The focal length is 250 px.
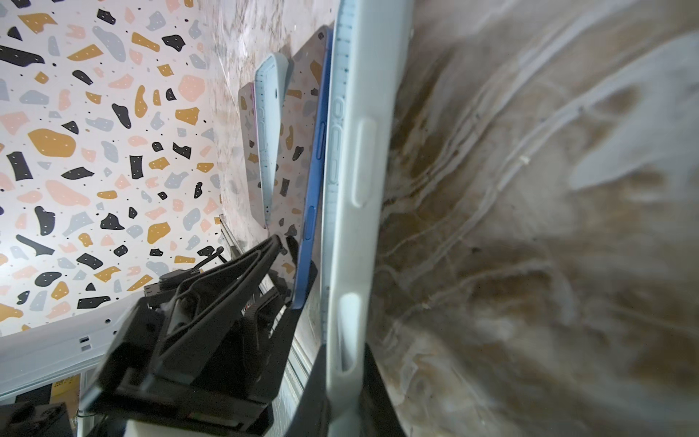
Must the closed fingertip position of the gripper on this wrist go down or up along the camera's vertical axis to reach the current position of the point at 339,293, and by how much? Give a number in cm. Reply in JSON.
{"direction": "up", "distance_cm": 3.2}

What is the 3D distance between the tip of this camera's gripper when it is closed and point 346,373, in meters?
0.029

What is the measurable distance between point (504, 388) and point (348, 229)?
3.04 inches

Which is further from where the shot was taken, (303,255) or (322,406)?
(303,255)

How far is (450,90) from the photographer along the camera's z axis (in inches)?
3.31

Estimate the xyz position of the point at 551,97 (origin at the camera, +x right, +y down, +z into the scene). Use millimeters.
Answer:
(53, -28, 62)

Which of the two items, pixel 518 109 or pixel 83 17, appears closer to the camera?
pixel 518 109

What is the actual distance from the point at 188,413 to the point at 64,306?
744mm

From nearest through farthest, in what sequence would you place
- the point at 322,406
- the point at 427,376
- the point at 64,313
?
the point at 322,406 → the point at 427,376 → the point at 64,313

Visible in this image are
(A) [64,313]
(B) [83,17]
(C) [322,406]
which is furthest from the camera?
(A) [64,313]

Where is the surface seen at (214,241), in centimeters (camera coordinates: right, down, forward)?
(-38.4, 7.0, 72.6)

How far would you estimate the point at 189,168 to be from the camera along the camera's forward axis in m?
0.650

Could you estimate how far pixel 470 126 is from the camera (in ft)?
0.263

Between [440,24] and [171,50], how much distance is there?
2.396 ft

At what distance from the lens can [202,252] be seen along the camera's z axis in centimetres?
71.5

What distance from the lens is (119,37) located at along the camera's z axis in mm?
530

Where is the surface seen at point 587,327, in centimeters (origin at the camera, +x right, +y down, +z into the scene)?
(6.2, 2.7, 6.2)

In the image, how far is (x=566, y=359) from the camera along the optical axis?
0.067m

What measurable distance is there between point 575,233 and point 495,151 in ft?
0.095

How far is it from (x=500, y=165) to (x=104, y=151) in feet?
2.551

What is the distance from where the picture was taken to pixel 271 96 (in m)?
0.222

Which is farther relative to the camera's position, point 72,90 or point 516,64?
point 72,90

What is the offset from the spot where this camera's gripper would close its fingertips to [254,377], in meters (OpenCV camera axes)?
(-0.052, 0.039, 0.050)

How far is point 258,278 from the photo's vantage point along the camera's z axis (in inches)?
5.53

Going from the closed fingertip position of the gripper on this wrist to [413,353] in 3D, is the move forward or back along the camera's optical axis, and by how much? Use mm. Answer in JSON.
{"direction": "forward", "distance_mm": 22}

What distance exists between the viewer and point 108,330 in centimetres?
41.8

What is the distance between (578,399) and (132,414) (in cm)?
17.9
